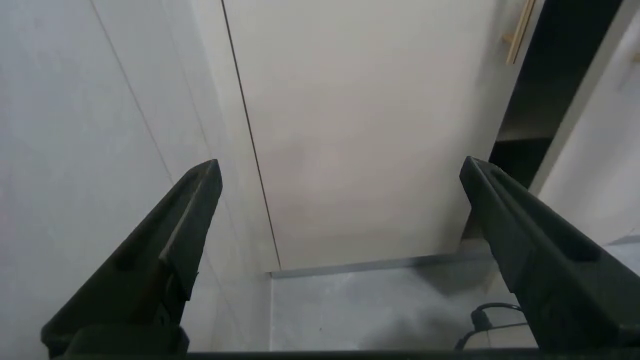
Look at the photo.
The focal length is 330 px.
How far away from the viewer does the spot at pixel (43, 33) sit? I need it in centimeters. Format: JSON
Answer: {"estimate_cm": 14.6}
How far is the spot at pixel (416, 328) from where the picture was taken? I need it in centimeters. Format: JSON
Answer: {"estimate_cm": 71.6}
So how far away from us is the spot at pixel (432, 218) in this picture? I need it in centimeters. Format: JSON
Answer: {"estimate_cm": 66.6}
